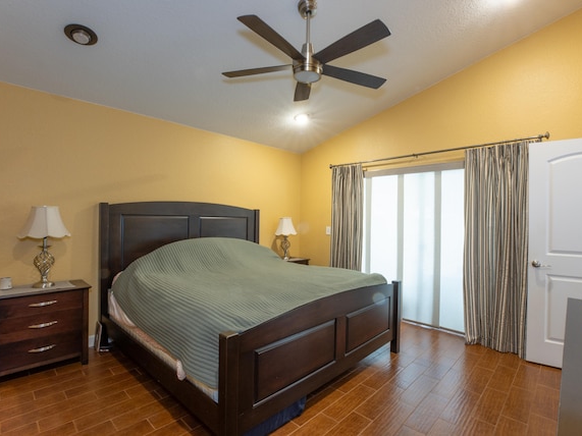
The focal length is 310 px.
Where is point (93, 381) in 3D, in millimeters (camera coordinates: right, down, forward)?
(-1567, 1300, 2526)

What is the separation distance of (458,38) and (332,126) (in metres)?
1.85

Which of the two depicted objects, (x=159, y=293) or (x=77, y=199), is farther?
(x=77, y=199)

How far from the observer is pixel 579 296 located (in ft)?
8.47

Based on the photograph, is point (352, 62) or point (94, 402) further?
point (352, 62)

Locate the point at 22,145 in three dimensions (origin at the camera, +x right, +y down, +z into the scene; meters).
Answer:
(-2.34, -0.64, 2.80)

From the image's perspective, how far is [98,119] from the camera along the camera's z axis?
3.19 meters

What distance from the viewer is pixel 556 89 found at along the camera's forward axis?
287cm

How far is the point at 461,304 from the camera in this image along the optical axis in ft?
11.5

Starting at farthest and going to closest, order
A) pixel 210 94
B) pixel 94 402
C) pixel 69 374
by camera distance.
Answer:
pixel 210 94 > pixel 69 374 > pixel 94 402

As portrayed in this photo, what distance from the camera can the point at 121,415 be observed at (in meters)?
2.09

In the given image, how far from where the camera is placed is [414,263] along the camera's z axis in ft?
12.8

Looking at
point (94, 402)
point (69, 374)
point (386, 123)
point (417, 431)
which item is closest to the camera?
point (417, 431)

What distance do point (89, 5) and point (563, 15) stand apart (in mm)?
4007

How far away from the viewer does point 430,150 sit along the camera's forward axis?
145 inches

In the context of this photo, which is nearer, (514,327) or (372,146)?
(514,327)

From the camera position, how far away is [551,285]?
8.93ft

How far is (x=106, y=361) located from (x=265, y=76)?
308cm

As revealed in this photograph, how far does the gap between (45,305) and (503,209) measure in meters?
4.24

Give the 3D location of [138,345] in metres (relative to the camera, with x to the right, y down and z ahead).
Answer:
(-1.18, 0.99, 2.44)

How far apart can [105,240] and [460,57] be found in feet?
13.5

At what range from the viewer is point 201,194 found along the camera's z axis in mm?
3981

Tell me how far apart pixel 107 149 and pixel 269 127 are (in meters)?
1.91
